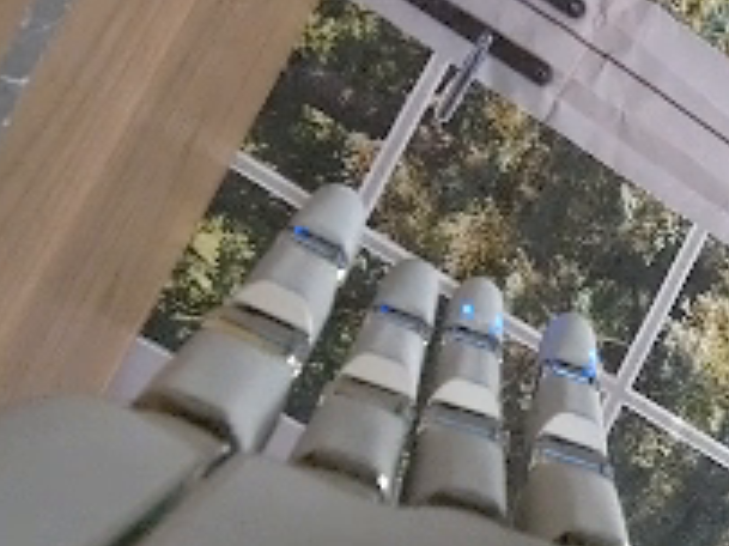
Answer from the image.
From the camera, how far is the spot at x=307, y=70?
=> About 52.4 cm.
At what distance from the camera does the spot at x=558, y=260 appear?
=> Somewhere near 50.7 cm.
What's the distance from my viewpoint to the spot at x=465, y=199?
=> Roughly 51.3 cm from the viewpoint.
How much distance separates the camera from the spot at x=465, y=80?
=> 51.3 cm, roughly.
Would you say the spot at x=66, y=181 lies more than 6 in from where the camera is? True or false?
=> true
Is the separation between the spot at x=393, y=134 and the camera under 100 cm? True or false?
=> true
